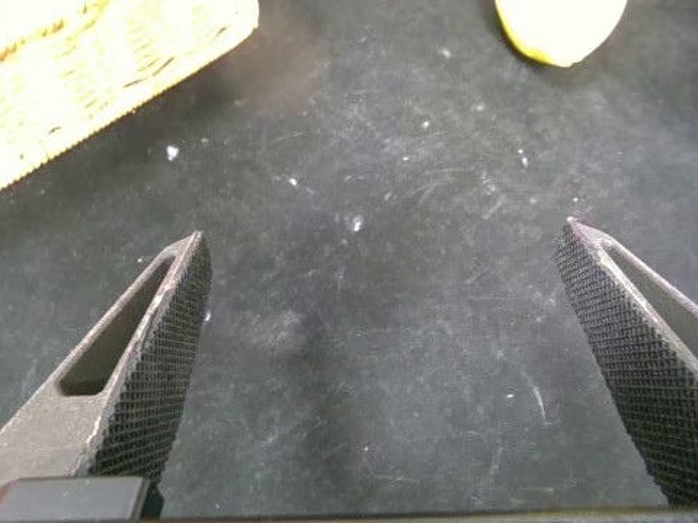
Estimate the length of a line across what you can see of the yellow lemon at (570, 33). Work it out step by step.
True size: about 5.3 cm
Opposite edges: (506, 33), (610, 33)
Size in the image = 610 - 506 = 104 px
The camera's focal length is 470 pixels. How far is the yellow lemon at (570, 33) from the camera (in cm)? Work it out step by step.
Depth = focal length * true size / size in the image = 470 * 5.3 / 104 = 24.0 cm
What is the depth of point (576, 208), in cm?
24.4
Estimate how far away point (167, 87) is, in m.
0.223
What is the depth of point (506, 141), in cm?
25.0
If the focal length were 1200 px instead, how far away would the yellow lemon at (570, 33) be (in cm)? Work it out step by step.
Depth = focal length * true size / size in the image = 1200 * 5.3 / 104 = 61.2 cm
